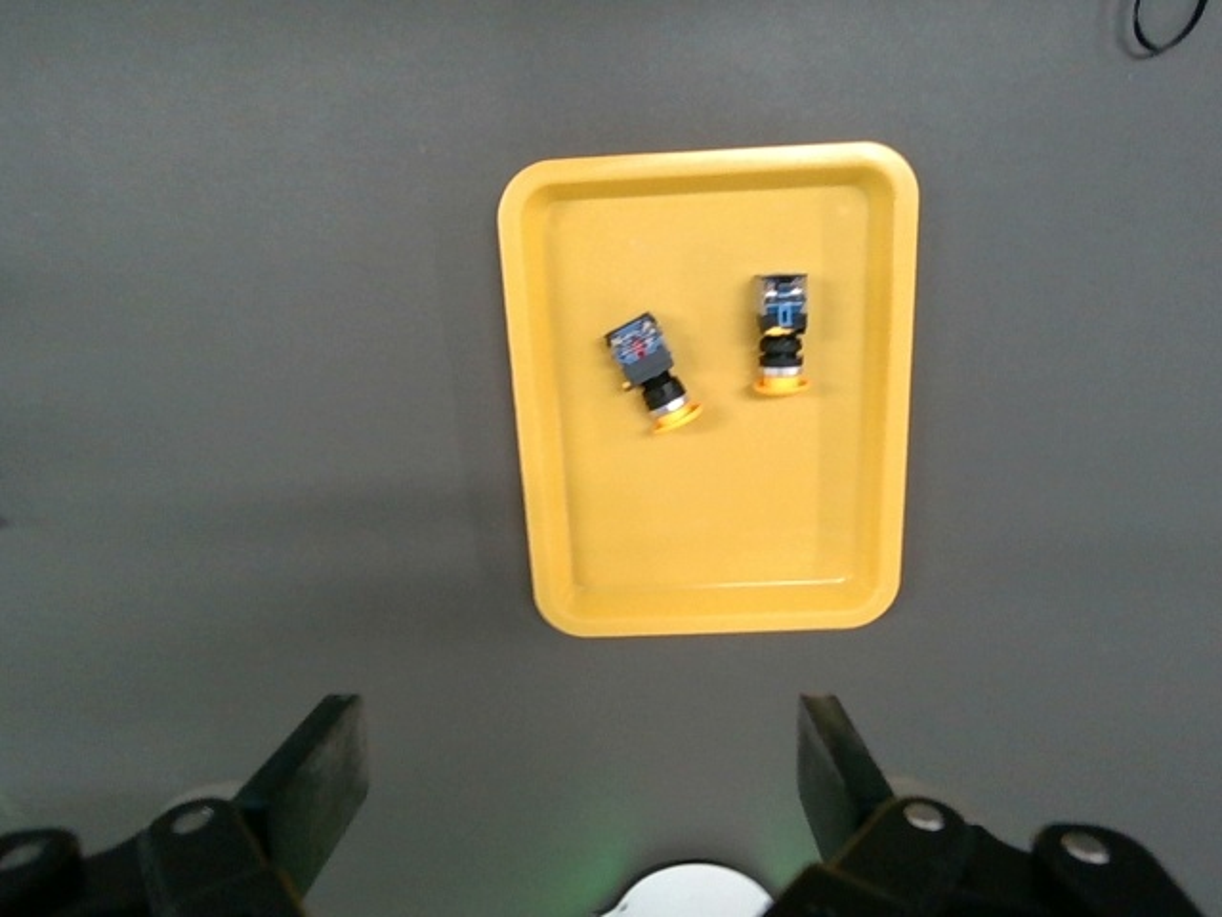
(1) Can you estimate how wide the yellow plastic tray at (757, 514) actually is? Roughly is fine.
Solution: About 265 millimetres across.
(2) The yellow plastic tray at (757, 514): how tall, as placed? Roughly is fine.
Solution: It stands 30 millimetres high.
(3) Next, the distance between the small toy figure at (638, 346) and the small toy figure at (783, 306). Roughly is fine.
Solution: About 96 millimetres.
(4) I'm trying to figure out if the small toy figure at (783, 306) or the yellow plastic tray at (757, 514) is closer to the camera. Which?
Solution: That would be the small toy figure.
